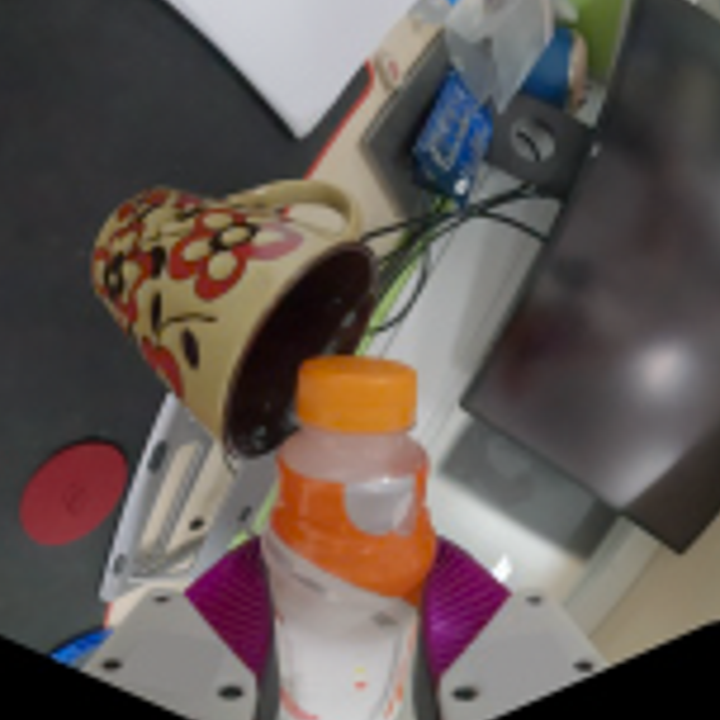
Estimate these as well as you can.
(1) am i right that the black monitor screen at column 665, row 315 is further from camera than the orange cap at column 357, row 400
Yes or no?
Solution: Yes
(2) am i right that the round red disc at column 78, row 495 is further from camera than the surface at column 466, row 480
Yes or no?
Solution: No
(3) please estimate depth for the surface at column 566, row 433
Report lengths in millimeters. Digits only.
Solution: 352
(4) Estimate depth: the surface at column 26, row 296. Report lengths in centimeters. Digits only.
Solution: 12.6
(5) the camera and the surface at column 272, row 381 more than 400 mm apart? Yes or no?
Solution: No
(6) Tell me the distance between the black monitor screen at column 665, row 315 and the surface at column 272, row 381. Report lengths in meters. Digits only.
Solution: 0.335
